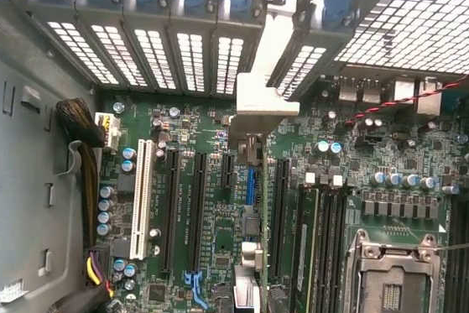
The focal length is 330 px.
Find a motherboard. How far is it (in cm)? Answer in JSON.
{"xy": [362, 190], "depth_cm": 25.7}
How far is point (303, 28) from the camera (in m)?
0.147
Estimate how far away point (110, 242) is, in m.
0.246
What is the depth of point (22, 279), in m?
0.167
